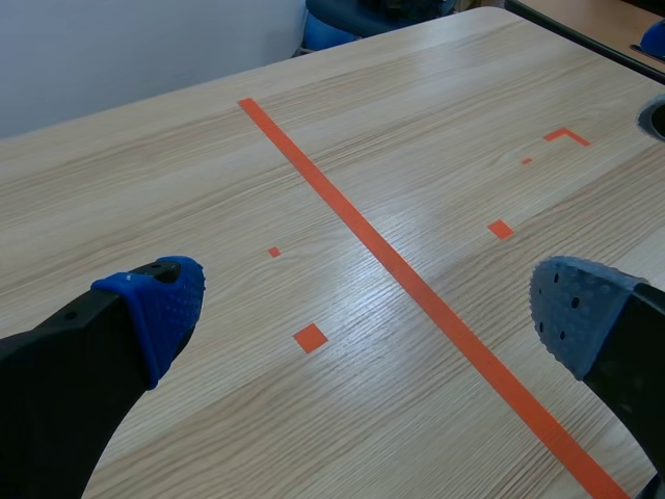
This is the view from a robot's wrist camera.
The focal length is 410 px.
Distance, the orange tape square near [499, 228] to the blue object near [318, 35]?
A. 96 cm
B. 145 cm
B. 145 cm
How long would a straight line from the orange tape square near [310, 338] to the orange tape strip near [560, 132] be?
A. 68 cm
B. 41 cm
B. 41 cm
